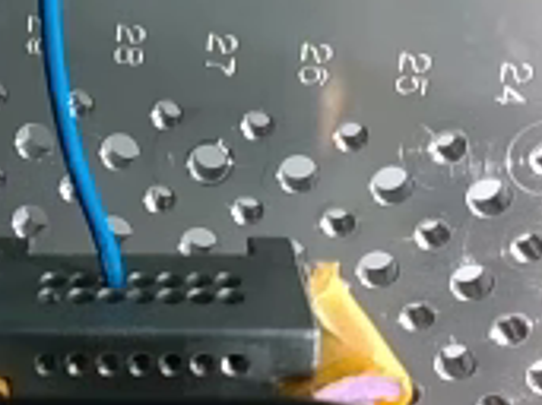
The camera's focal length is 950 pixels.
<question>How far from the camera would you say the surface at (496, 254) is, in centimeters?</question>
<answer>approx. 21.9 centimeters</answer>
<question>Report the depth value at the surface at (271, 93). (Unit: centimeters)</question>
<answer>approx. 20.8 centimeters</answer>
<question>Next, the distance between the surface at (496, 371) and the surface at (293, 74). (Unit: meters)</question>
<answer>approx. 0.083 meters</answer>
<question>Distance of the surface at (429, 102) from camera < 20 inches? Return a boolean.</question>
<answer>true</answer>
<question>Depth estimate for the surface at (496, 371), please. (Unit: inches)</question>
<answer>approx. 9.0 inches</answer>
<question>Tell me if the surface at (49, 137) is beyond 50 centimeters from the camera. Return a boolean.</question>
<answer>false</answer>
